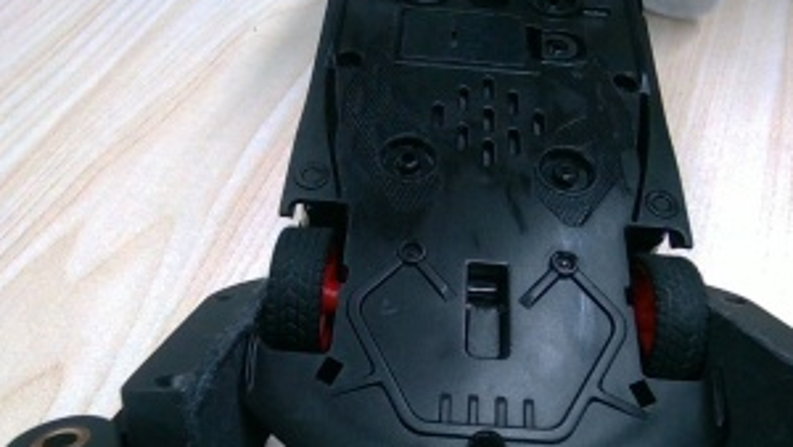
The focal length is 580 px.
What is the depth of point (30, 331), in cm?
12.9
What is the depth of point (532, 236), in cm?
8.2
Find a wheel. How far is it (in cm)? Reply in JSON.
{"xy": [302, 292], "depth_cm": 7.8}
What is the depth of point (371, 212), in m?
0.084
